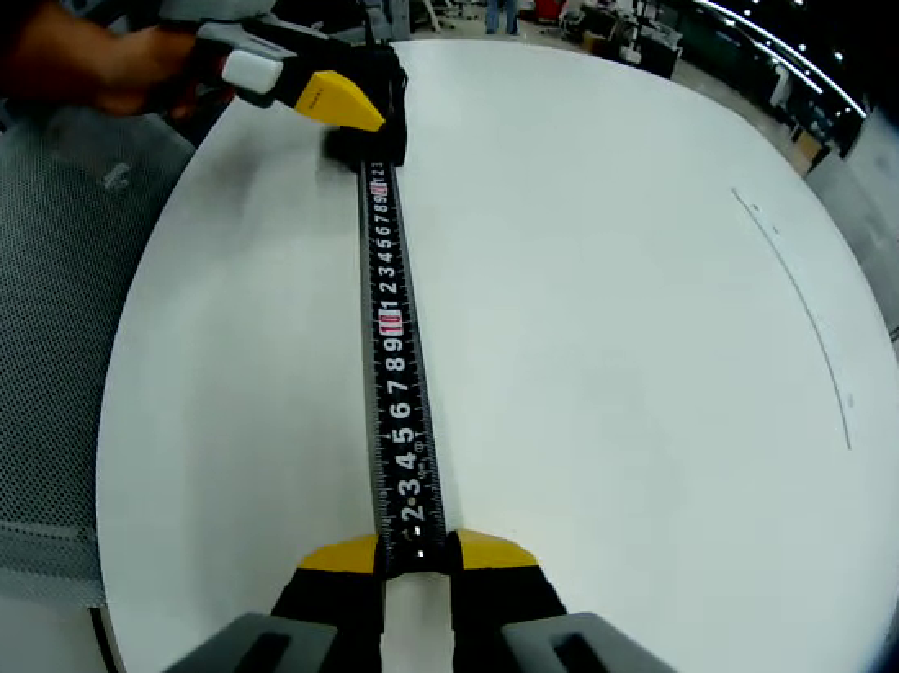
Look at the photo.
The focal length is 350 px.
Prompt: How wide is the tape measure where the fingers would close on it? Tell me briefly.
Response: Something like 0.022 m.

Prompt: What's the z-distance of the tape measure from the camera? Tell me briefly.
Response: Close to 0.114 m.

